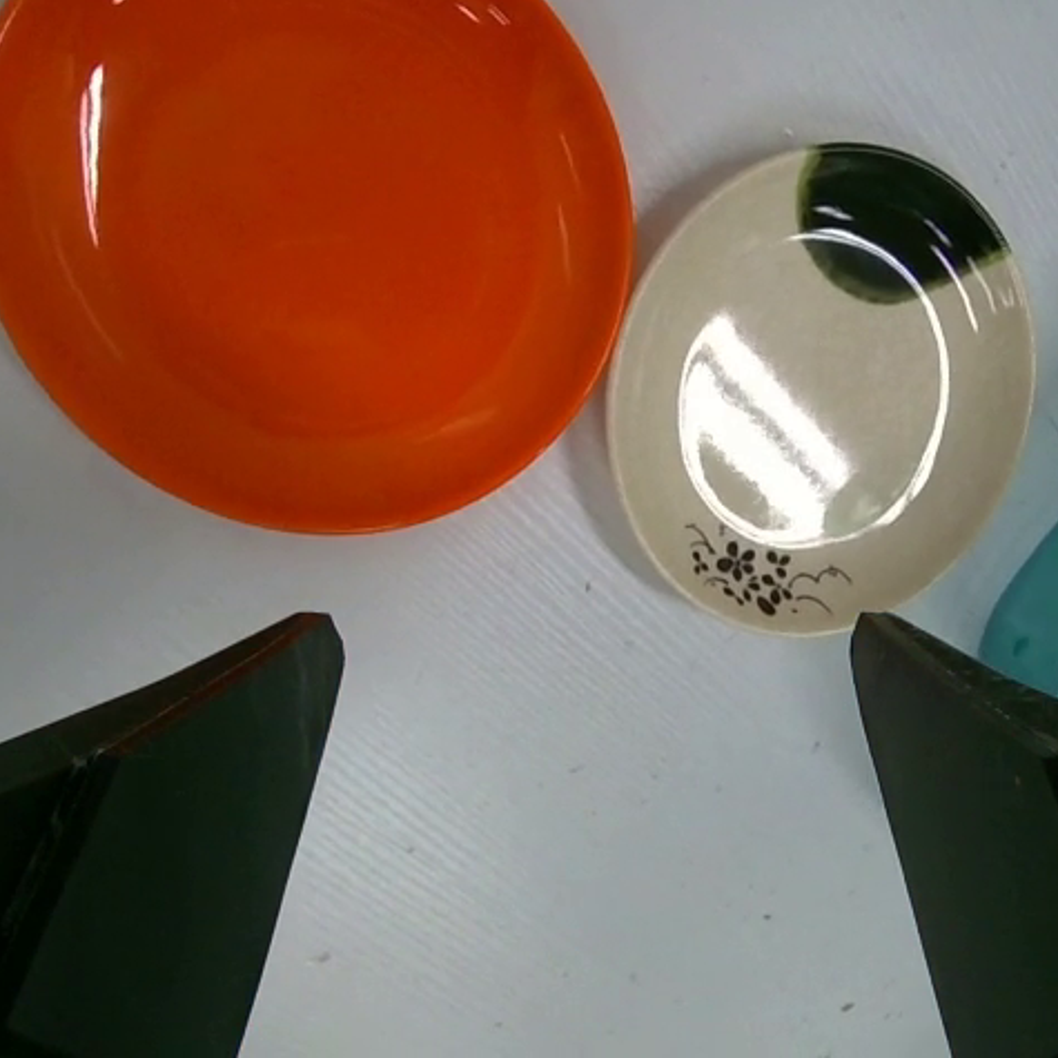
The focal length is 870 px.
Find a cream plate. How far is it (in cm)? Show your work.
Pixel: (825, 373)
Endpoints: (743, 624), (900, 153)
Size in the image = √((900 - 743)² + (624 - 153)²) = 496 px
Real size ≈ 14.7 cm
Distance from the camera = focal length · real size / size in the image = 870 · 14.7 / 496 = 25.8 cm
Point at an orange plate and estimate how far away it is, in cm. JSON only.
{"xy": [304, 234], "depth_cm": 21.6}
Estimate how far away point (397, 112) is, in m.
0.215
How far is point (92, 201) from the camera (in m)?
0.198
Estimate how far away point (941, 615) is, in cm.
32.3
